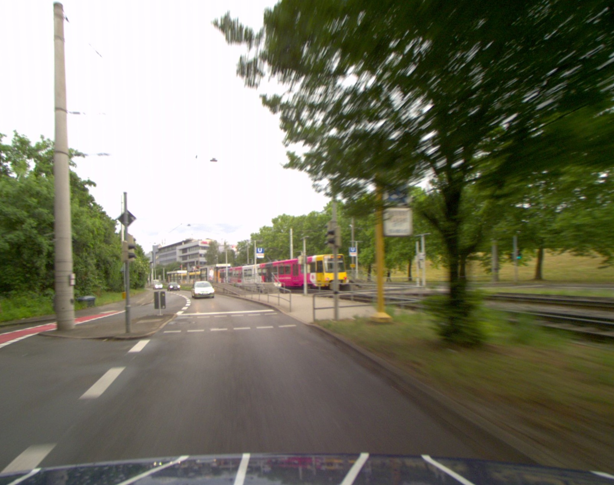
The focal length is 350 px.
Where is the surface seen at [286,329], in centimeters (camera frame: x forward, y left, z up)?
(1082, 73, -273)

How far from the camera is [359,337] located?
829 cm

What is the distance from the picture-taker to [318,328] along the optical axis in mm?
9849

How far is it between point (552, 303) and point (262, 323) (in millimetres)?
13045

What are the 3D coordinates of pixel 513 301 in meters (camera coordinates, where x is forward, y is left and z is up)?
(18.97, -9.80, -3.01)

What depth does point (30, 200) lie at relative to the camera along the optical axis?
772 inches

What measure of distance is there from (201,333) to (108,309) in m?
13.5

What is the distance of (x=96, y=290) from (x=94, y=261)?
2.91 meters

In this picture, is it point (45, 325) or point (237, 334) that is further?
point (45, 325)

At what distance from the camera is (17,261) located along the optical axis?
17.8 m

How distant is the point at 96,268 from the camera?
83.5 feet

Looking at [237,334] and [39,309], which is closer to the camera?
[237,334]

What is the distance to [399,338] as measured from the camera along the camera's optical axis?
820cm

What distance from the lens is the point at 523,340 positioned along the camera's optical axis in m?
6.73

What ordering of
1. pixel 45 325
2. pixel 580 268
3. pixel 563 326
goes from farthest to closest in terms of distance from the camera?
pixel 580 268 → pixel 45 325 → pixel 563 326

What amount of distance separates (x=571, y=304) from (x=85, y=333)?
19.3 m

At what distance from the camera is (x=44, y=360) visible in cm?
679

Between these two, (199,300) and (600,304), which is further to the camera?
(199,300)

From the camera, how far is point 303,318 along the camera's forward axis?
1311 cm

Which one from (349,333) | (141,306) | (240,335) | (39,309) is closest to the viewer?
(349,333)

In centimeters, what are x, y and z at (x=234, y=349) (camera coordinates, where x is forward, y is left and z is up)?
(771, 173, -248)

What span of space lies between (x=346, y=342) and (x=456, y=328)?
235 cm

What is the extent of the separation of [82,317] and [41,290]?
7.35m
